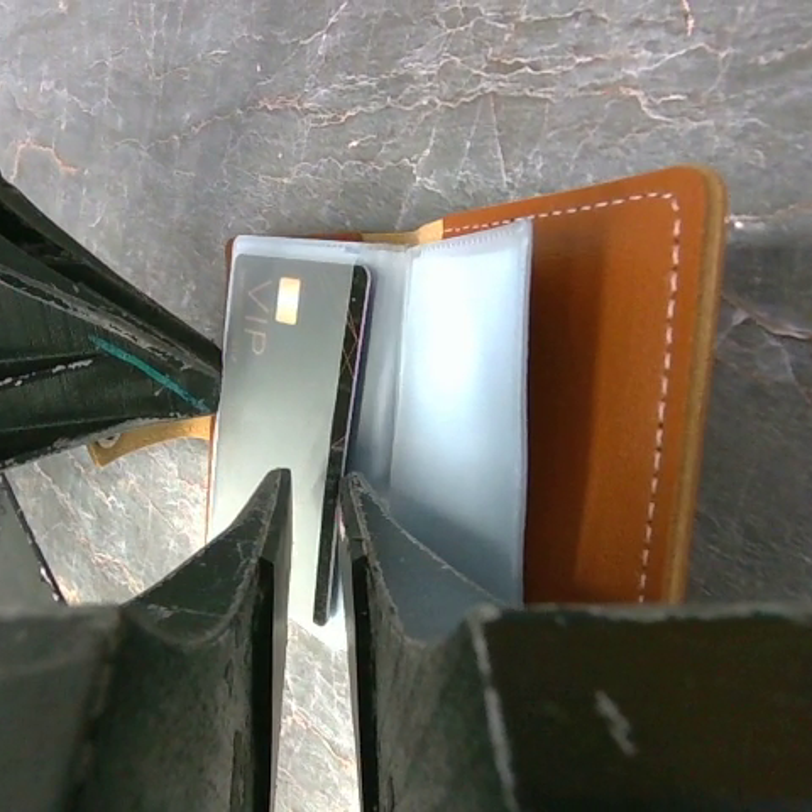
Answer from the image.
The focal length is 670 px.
In a horizontally flipped copy of this photo, is the wallet seen at column 626, row 252 to the left or right of the grey credit card seen at column 296, row 313?
Answer:
left
If the picture were mirrored vertically, on which side of the wallet seen at column 626, row 252 would the grey credit card seen at column 296, row 313 show up, left or right?
Answer:
left
